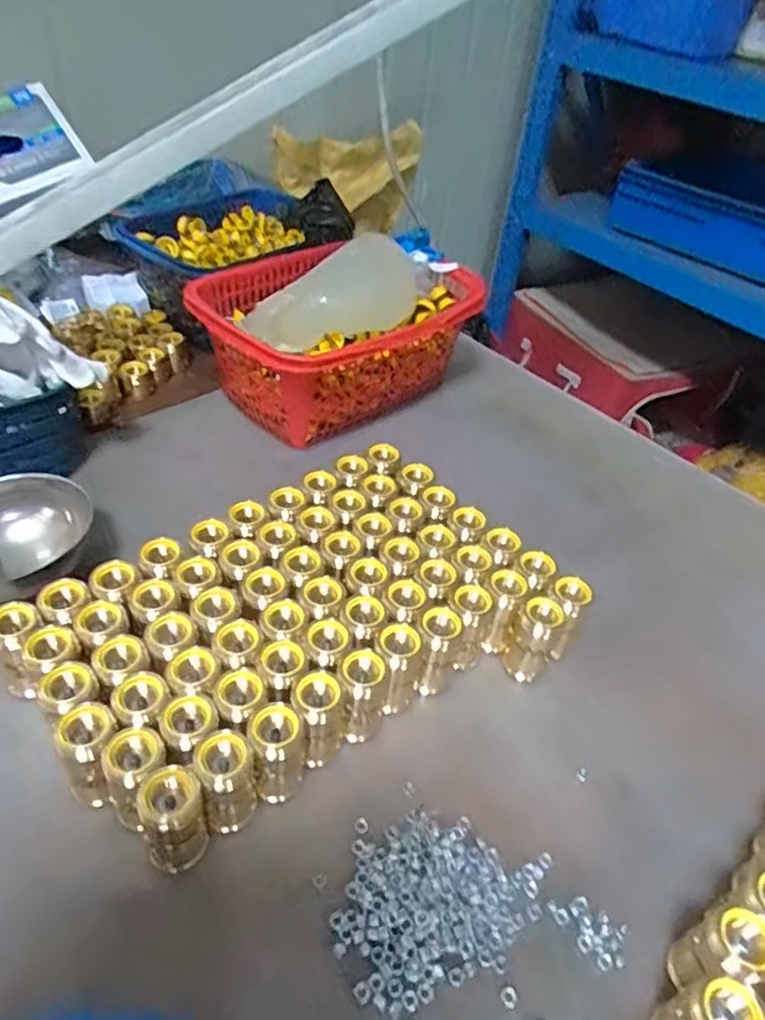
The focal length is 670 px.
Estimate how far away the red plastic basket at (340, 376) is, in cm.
71.0
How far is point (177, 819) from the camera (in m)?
0.348
